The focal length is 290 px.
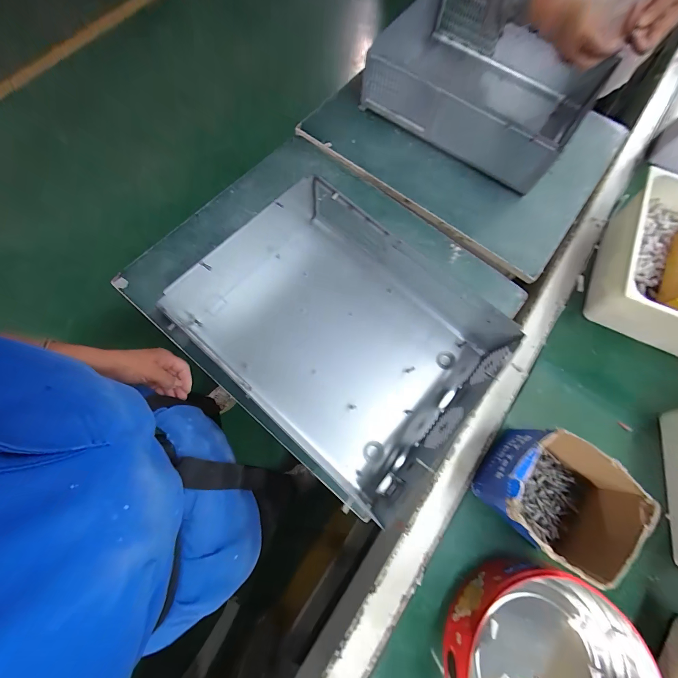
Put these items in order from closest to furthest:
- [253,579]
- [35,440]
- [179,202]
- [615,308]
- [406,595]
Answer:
[35,440] < [406,595] < [615,308] < [253,579] < [179,202]

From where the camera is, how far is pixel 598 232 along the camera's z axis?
2.037ft

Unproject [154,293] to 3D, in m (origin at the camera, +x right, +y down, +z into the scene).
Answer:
(-0.329, -0.080, 0.524)

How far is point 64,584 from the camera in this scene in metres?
0.144

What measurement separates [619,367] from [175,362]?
0.769 m

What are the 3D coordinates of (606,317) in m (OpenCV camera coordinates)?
(0.489, -0.039, 0.536)

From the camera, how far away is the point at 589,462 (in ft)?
1.275

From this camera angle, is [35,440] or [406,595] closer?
[35,440]

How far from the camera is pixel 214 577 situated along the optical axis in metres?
0.339

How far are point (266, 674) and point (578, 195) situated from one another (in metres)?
1.457

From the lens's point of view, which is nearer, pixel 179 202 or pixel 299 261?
pixel 299 261

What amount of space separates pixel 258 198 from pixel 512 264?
51.7cm

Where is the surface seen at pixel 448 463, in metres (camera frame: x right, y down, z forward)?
(0.174, 0.197, 0.465)

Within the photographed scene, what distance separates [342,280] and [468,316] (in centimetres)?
23.4

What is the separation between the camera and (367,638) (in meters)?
0.400

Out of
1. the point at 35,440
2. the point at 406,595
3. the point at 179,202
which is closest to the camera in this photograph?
the point at 35,440

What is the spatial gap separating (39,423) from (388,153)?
69.8 cm

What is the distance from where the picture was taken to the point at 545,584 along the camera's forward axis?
0.427 meters

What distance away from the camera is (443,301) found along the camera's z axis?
19.66 inches

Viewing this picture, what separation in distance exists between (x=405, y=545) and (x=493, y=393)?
0.904ft

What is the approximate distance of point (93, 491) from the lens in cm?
17.8

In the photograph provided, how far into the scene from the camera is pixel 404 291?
0.522 meters

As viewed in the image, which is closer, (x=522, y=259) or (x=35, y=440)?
(x=35, y=440)
